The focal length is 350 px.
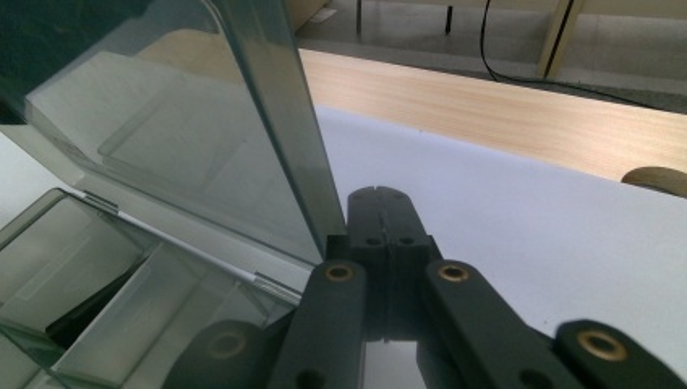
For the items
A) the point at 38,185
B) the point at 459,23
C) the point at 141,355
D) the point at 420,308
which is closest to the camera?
the point at 420,308

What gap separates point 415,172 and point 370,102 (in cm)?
11.2

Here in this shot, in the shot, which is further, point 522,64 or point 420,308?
point 522,64

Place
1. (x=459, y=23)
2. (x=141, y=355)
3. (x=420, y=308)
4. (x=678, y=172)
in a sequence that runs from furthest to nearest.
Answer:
(x=459, y=23) → (x=678, y=172) → (x=141, y=355) → (x=420, y=308)

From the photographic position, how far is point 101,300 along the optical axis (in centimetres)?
17.6

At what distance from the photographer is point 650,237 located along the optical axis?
0.177m

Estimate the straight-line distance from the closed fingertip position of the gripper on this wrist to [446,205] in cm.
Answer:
10.9

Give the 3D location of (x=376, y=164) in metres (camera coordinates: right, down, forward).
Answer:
(0.022, -0.020, 0.235)

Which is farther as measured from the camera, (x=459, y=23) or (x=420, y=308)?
(x=459, y=23)

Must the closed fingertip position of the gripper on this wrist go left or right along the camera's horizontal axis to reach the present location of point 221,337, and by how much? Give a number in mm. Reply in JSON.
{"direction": "left", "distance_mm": 28}

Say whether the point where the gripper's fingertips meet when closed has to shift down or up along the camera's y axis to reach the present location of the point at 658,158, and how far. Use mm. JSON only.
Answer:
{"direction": "up", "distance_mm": 30}

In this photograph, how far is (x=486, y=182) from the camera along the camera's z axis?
8.39 inches

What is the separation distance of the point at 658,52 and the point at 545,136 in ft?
4.858

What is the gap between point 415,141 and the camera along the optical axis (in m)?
0.243

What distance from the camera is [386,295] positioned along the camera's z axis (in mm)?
79

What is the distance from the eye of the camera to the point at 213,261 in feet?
0.508

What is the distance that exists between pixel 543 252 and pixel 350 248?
0.475ft

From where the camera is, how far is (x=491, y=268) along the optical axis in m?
0.180

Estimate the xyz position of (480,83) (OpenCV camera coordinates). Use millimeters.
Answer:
(121, -97, 309)

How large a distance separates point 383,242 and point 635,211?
0.182 m

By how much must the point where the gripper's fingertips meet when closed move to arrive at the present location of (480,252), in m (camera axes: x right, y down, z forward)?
(0.064, 0.024, 0.074)

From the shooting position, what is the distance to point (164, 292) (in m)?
0.171

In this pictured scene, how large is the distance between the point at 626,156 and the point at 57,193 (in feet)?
1.169

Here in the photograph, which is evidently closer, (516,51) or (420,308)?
(420,308)

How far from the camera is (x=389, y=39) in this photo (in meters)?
1.624

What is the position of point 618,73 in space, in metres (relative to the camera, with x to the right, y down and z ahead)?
(0.971, -0.424, 1.233)

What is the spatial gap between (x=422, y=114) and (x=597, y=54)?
4.659 feet
